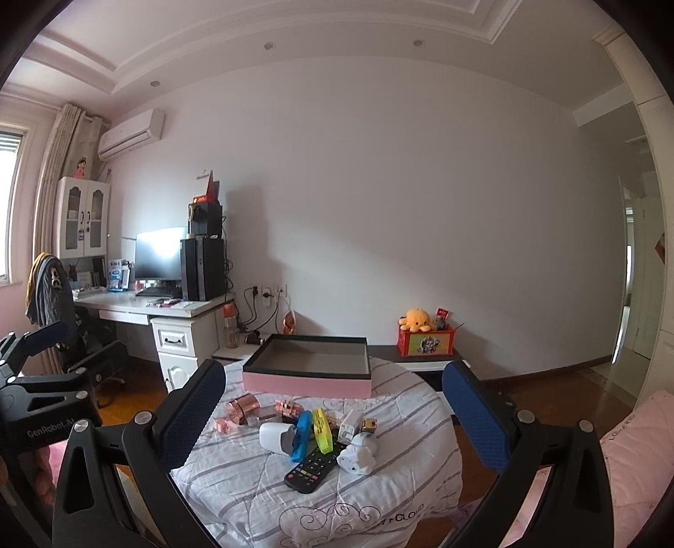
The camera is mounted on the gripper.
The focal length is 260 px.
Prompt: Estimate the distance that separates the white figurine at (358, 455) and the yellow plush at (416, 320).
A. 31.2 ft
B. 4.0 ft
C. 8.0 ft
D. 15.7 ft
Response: B

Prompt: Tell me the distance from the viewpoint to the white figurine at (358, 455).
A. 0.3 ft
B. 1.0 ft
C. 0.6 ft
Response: B

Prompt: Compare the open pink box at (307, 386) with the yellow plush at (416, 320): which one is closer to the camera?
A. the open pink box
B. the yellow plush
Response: A

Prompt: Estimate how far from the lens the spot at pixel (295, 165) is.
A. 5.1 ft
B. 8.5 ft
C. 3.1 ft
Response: A

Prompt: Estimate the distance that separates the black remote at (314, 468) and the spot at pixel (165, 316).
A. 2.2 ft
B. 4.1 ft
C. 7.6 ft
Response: B

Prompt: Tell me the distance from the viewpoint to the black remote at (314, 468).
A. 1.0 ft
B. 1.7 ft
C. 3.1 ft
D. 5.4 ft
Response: A

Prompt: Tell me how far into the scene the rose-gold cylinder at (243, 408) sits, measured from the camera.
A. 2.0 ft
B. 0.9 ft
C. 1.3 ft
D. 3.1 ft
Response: C

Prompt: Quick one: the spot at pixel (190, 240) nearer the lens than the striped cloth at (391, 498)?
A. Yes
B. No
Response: B

